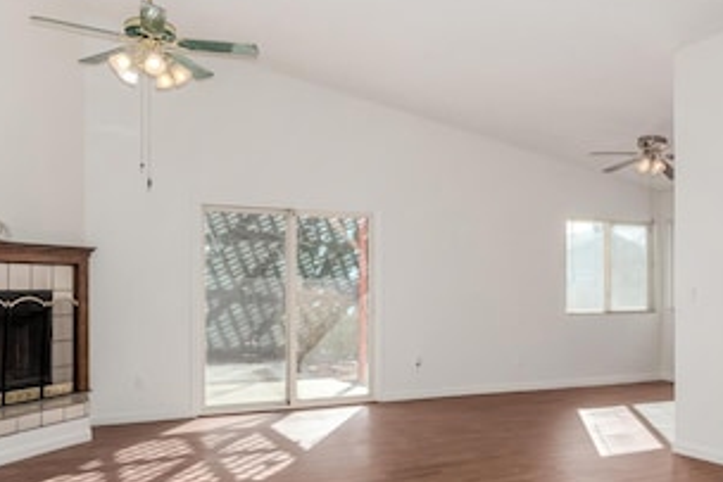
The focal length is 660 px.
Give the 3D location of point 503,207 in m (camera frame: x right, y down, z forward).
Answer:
(1.72, -0.38, 7.76)

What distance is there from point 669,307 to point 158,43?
7.35 m

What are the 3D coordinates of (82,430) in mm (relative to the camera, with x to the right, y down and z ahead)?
(-2154, 1507, 5296)

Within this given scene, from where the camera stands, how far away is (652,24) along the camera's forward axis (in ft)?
14.4

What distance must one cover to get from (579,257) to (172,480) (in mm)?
5840

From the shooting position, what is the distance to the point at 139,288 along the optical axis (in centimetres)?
615

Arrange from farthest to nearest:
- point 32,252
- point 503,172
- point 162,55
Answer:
point 503,172, point 32,252, point 162,55

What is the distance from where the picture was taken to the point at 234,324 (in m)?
6.52

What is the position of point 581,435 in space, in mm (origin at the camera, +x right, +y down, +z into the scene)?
(1837, 1625, 5208)

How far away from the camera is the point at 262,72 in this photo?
6.79 meters

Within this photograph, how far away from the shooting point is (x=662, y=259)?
28.3 ft

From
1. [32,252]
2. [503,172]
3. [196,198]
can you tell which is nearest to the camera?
[32,252]

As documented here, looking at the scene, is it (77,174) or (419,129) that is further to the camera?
(419,129)

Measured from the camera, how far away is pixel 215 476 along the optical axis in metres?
4.28

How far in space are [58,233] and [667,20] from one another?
4942 mm

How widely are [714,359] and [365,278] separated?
12.2ft

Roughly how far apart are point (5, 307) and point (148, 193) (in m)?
1.60

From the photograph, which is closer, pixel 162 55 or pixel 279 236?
pixel 162 55

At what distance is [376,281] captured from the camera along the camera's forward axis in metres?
7.04

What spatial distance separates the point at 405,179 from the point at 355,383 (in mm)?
2305

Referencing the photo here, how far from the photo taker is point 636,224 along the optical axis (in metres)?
8.61

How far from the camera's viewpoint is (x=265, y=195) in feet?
22.0

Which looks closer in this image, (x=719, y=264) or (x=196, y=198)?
(x=719, y=264)
